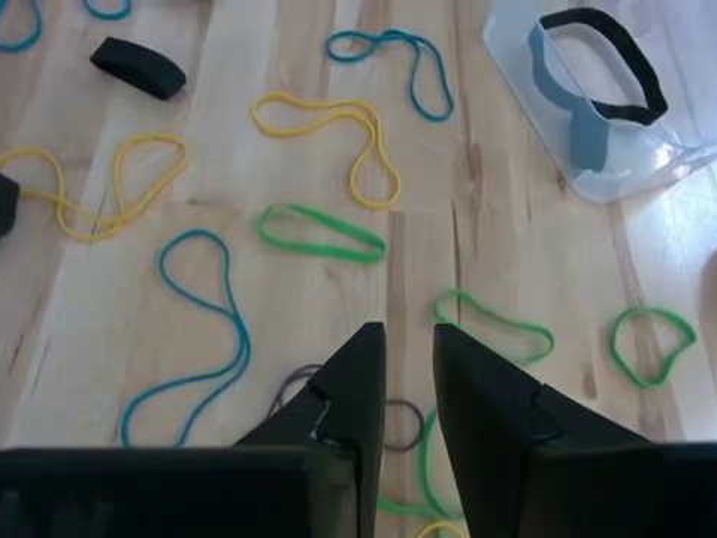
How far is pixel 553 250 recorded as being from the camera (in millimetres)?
322

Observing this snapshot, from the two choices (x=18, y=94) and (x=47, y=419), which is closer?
(x=47, y=419)

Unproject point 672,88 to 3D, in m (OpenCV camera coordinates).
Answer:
(0.275, -0.157, 0.411)

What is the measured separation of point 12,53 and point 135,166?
0.361 ft

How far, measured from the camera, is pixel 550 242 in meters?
0.32

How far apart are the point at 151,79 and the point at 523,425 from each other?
307 millimetres

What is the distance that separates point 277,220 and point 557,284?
0.18 metres

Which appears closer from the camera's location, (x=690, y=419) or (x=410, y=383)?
(x=410, y=383)

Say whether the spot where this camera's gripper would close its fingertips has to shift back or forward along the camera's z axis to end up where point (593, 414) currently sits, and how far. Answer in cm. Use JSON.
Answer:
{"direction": "back", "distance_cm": 4.2}

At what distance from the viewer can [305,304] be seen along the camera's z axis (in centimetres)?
27.6

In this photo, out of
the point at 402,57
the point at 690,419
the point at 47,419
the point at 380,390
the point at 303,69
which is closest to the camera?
the point at 380,390

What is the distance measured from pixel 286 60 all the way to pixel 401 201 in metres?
0.13

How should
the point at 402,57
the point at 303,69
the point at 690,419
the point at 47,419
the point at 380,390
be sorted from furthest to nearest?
the point at 402,57
the point at 303,69
the point at 690,419
the point at 47,419
the point at 380,390

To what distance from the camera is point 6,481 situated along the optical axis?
3.4 cm

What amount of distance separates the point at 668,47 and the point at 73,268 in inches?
20.10

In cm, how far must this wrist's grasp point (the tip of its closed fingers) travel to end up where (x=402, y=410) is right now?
16.6

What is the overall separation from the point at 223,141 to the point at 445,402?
0.844ft

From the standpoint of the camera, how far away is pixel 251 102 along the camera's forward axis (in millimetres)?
322

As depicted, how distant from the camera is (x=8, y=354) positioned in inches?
9.41

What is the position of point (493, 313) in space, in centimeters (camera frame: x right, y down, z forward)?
(8.3, 2.7, 29.6)

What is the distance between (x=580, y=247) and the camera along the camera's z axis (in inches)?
12.89

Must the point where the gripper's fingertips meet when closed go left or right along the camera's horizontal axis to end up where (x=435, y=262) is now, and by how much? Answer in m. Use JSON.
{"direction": "right", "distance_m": 0.034}

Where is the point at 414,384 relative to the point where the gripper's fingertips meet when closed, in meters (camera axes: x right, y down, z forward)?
(0.017, 0.046, 0.161)

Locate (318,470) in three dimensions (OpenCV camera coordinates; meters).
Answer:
(-0.003, 0.014, 0.034)

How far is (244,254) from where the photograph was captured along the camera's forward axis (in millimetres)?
281

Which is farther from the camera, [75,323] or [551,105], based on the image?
[551,105]

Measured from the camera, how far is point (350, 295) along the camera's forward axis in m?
0.28
